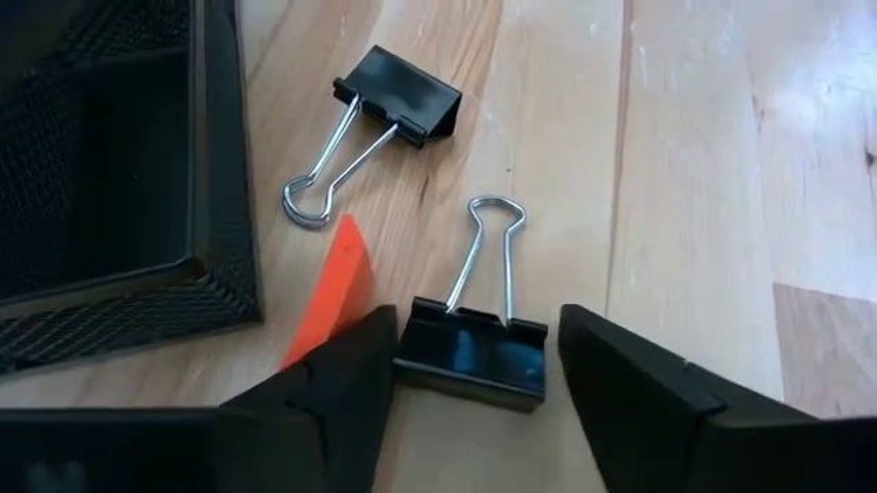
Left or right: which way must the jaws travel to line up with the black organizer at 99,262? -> Left
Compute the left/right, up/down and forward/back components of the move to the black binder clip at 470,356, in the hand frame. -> Left: 0.4 centimetres, down: 0.1 centimetres and back: 1.1 centimetres
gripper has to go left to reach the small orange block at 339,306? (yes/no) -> Yes
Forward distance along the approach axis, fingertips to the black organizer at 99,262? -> 1.0 centimetres
